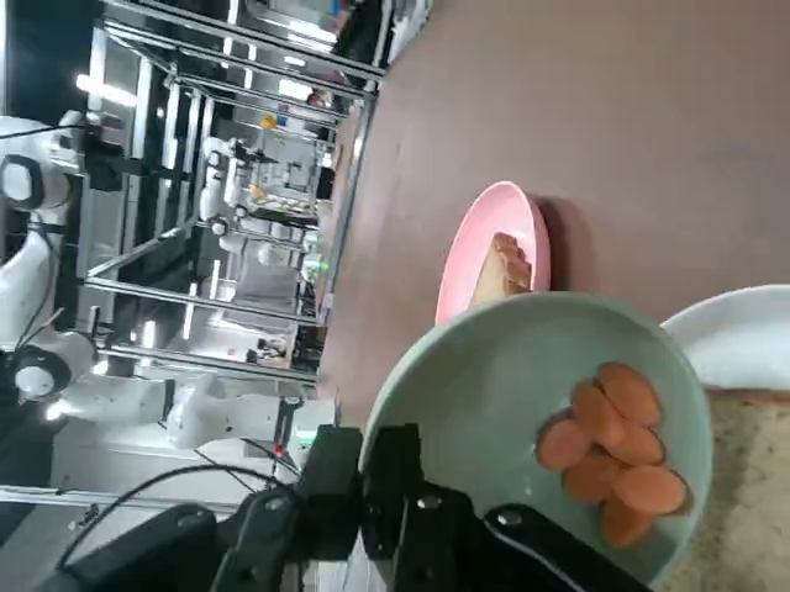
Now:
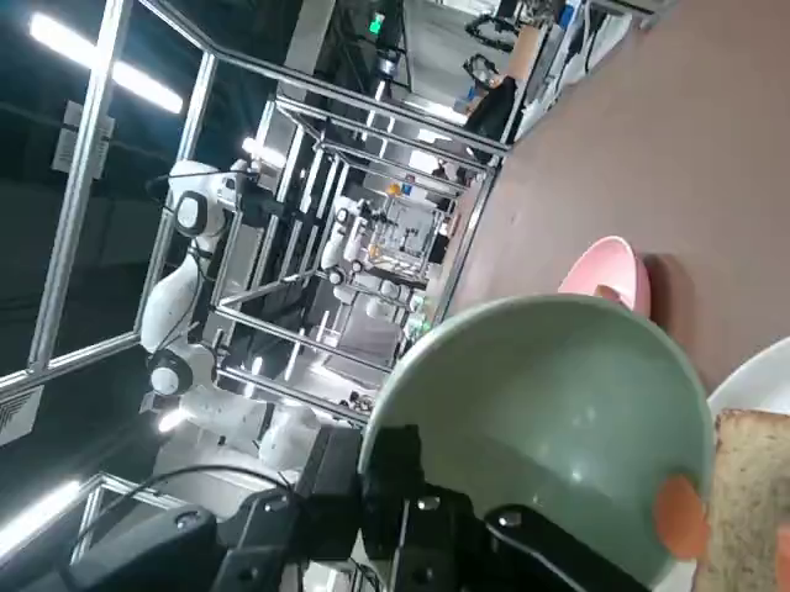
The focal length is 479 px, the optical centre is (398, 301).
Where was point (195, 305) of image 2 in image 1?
[54, 289]
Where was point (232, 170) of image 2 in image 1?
[64, 126]
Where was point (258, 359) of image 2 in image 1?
[149, 324]
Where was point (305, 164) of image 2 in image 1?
[160, 103]
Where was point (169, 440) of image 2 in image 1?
[63, 427]
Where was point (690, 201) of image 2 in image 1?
[579, 141]
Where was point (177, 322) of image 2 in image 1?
[34, 313]
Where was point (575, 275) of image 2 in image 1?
[471, 222]
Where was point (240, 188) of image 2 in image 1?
[79, 145]
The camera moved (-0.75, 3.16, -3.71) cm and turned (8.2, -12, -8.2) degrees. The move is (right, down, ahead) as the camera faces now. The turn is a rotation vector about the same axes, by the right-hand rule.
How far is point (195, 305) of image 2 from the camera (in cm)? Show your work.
Same point in image 1: (54, 289)
Lens distortion: small
With the camera's turn undone = (54, 289) rotated by (-8.2, 12, 8.2) degrees = (188, 318)
Disparity in y = 318 − 305 = 13 px
Pixels from centre = 318 − 301 = 17 px
Depth = (focal length × move down − pixels from centre × move ahead) / disparity = (479 × 3.16 − 17 × (-3.71)) / 13 = (1513.64 − (-63.07)) / 13 = 1576.71 / 13 = 121.3 cm
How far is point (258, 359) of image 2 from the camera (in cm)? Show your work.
Same point in image 1: (149, 324)
Lens distortion: small
With the camera's turn undone = (149, 324) rotated by (-8.2, 12, 8.2) degrees = (258, 362)
Disparity in y = 362 − 359 = 3 px, too small to triangulate
Estimated depth ≈ 568.1 cm
